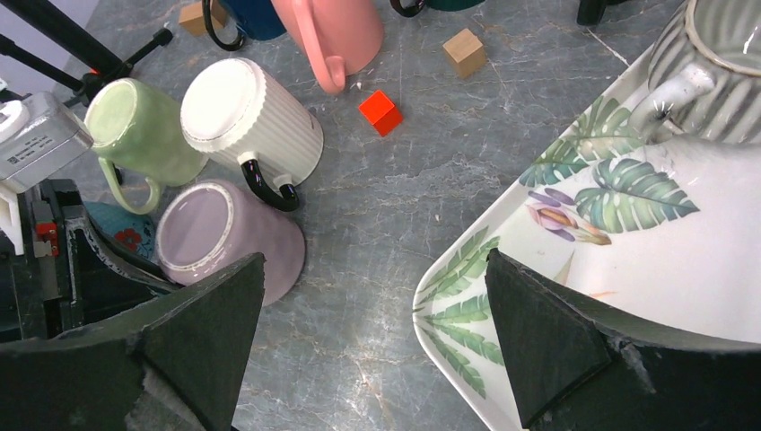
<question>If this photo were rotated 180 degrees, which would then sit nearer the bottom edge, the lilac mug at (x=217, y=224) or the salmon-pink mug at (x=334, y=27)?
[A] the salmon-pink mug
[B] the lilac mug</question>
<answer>A</answer>
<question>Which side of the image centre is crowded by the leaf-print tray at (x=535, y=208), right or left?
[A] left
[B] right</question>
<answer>B</answer>
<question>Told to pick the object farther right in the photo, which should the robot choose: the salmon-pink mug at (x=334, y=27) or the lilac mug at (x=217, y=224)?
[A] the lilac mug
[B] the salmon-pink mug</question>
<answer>B</answer>
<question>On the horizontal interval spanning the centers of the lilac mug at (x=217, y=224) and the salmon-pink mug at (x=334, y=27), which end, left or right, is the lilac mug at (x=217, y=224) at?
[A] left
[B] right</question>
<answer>A</answer>
